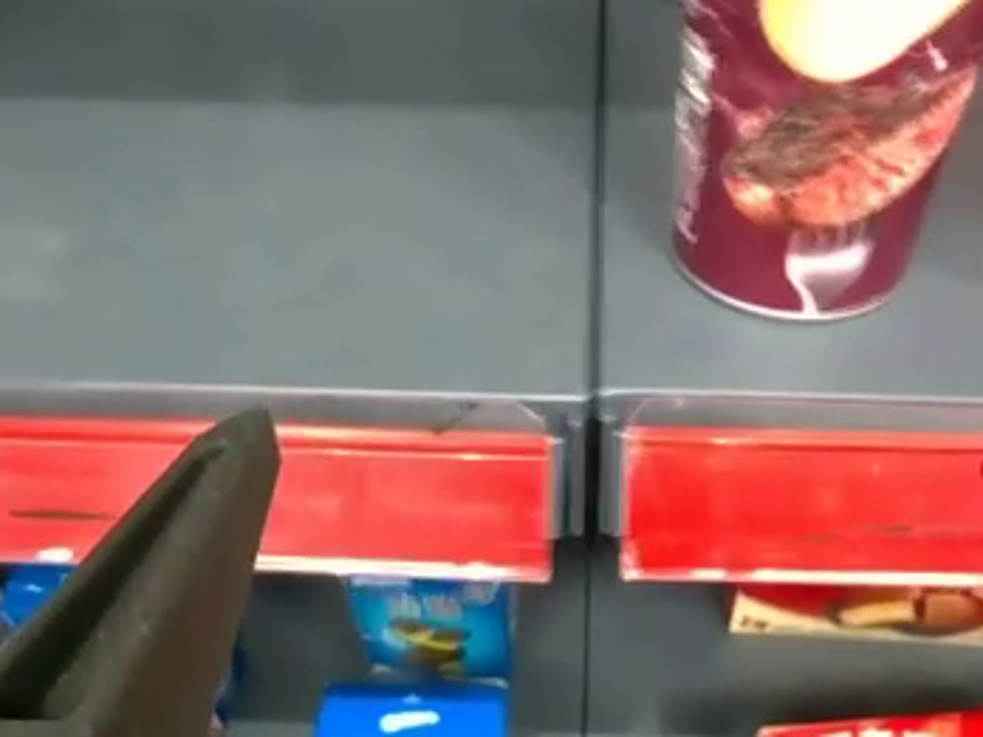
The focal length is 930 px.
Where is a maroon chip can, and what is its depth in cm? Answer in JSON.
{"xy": [831, 46], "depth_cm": 19.1}
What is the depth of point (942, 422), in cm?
22.5
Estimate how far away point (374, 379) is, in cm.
23.6
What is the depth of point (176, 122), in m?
0.31
